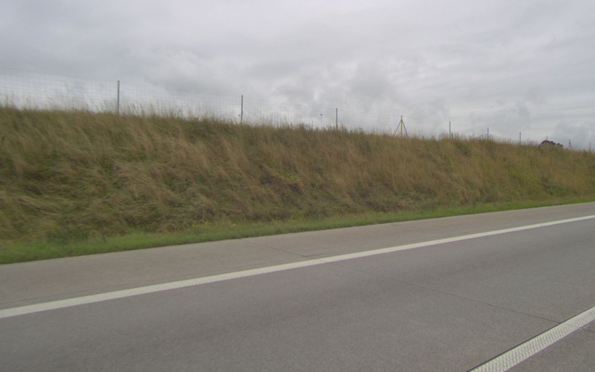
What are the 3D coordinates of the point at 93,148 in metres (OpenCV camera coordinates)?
(-6.19, -1.12, 13.61)

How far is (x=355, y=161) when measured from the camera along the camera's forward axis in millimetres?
19975

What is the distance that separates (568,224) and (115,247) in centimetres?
1128

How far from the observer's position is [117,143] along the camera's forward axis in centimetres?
1443

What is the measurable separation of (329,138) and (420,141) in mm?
7015

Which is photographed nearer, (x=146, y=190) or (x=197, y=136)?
(x=146, y=190)

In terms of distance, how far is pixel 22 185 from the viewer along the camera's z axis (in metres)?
11.7

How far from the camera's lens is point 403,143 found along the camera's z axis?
23.9m

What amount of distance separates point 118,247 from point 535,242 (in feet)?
27.0

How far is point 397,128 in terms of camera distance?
24.7 meters

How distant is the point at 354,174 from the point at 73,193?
10867mm

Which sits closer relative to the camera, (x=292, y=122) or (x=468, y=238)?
(x=468, y=238)

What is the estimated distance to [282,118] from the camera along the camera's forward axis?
2028 centimetres

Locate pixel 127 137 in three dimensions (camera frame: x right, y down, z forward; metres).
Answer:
(-5.70, -1.57, 14.95)

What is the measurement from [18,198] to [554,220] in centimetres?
1464

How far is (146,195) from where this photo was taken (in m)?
12.9

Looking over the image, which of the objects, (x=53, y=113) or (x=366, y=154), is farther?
(x=366, y=154)

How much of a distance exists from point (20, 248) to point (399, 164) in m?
16.8

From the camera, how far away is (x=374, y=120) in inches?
934

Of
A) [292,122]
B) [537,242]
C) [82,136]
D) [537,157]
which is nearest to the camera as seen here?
[537,242]

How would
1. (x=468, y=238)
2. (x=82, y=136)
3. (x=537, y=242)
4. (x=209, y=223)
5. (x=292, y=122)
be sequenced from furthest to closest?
(x=292, y=122) > (x=82, y=136) > (x=209, y=223) > (x=468, y=238) > (x=537, y=242)

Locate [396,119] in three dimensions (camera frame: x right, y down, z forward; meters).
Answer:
(5.88, -3.76, 25.26)

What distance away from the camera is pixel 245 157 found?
53.4 ft
